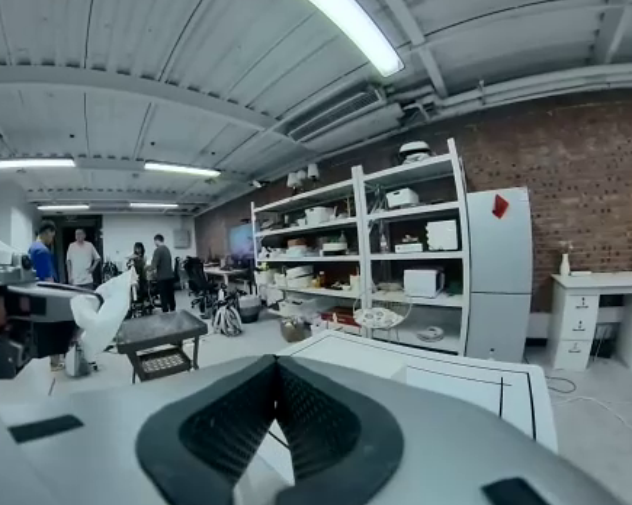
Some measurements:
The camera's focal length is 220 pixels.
Input: Quick sanity check: point [143, 144] more than 6m out from the camera?
Output: no
Input: Depth of point [346, 305] from the viewer in m? No need to be exact.
Output: 3.1m
Input: What is the distance between the camera and point [461, 315] in m? No need to be exact.
Output: 2.3m
Input: Can you tell if point [333, 135] is closer to the camera than point [410, 144]?
Output: no
Input: what is distance between point [346, 305] and point [410, 144]
I need it in m. No need to be exact.
Output: 2.2m
Input: How far away from the viewer does point [176, 84] sit in m? No need to be exact.
Output: 1.6m
Input: Tell me how far into the scene point [416, 124] sits, measured from the camera. I need it in m. No need to be exact.
Output: 2.4m
